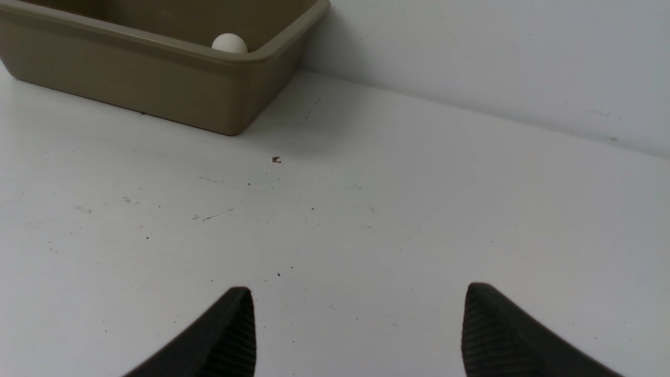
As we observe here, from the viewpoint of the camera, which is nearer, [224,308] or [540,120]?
[224,308]

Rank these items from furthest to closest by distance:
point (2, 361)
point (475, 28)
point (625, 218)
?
point (475, 28) → point (625, 218) → point (2, 361)

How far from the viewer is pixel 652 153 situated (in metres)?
0.556

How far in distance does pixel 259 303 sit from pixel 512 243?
0.691 feet

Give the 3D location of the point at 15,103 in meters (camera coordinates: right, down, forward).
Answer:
(-0.302, -0.085, 0.436)

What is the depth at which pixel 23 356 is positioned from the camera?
0.250 metres

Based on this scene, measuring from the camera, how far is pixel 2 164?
36.8 cm

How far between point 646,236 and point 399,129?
250 millimetres

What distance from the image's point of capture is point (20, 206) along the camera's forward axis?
33.6 centimetres

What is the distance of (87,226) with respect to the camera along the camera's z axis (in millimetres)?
330

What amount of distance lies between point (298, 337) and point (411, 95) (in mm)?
383

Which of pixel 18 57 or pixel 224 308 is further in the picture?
pixel 18 57

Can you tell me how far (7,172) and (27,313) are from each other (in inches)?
5.79

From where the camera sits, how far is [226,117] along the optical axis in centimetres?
42.7

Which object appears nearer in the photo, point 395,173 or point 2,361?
point 2,361

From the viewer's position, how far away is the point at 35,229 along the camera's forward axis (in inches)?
12.64

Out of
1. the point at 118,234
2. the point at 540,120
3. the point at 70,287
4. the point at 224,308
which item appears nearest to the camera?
the point at 224,308

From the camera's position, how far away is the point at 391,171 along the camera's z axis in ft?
1.451

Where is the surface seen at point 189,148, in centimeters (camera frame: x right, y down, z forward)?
(-13.9, -4.3, 42.3)

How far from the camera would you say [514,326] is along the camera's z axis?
0.092m

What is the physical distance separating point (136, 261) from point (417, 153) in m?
0.279

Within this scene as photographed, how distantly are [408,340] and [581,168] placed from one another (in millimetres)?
315

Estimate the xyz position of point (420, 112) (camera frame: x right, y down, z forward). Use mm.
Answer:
(87, -98, 551)
